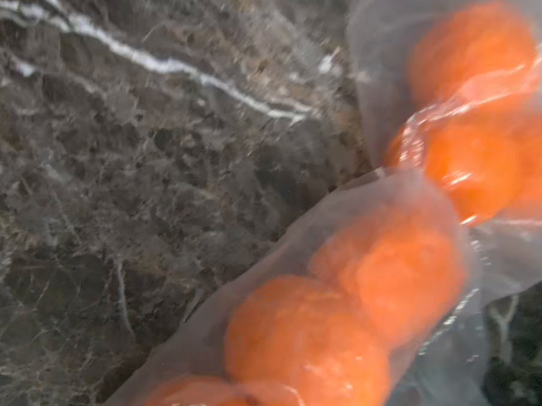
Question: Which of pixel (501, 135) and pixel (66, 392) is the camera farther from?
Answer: pixel (501, 135)

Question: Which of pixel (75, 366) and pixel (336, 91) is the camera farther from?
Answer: pixel (336, 91)

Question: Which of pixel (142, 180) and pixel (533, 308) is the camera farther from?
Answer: pixel (533, 308)

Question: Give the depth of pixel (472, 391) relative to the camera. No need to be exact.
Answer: roughly 10 inches

